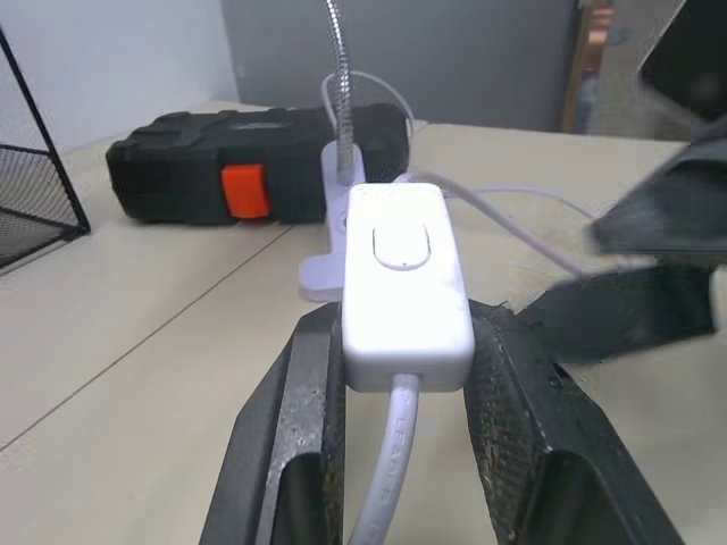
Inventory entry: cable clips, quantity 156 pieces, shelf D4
> Judging from the image, how far is the switch at (403, 278) from the spot at (66, 184)? (Unit: mm)
About 372 millimeters, straight-line.
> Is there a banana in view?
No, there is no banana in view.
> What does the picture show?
A gripper holds a white switch on a cord above a pale tabletop, with a black case with an orange latch and a clip with a metal gooseneck behind it.
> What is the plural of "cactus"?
Cacti or cactuses
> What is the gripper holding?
A white inline switch
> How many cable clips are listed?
156 pieces
